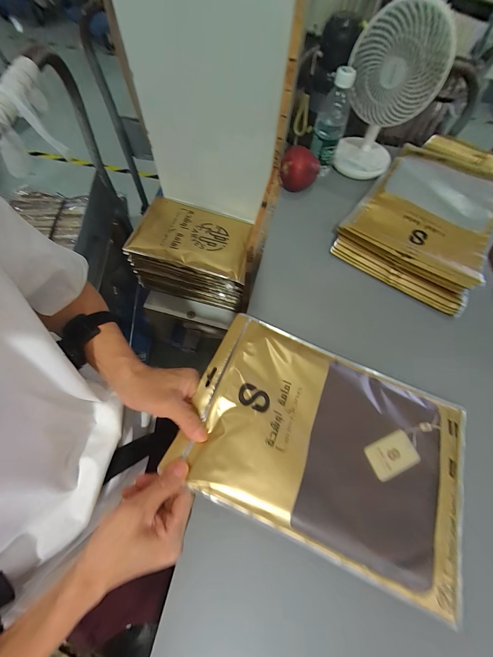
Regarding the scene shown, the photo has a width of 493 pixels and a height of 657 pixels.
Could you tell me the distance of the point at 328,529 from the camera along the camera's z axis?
280 millimetres

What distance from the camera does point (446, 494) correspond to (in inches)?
11.93

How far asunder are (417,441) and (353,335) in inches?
7.85

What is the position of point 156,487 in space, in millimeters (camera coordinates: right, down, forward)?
(-94, 167, 262)

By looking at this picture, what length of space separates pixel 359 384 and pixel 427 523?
0.555ft

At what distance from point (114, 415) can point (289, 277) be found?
1.314 feet

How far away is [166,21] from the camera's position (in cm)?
42.1

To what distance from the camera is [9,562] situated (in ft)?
0.833

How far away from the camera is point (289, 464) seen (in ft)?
0.953

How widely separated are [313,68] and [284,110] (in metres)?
0.089

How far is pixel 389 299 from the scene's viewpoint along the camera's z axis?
0.457 meters

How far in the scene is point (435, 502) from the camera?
30.1 centimetres

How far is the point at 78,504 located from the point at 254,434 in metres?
0.219

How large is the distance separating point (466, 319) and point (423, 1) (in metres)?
0.490

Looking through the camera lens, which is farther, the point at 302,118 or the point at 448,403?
the point at 302,118

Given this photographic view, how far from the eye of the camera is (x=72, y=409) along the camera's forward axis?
31.6 centimetres

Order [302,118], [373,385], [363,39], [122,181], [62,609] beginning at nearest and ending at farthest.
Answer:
[62,609] → [373,385] → [363,39] → [302,118] → [122,181]

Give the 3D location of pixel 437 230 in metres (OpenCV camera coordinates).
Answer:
(0.388, -0.199, 0.507)

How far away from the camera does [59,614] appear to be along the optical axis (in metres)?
0.213

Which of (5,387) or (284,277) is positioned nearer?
(5,387)

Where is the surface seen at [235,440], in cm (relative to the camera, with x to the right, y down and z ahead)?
(-1.4, 13.4, 29.8)

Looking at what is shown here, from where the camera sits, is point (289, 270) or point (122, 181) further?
point (122, 181)

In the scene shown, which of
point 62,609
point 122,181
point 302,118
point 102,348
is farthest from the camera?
point 122,181
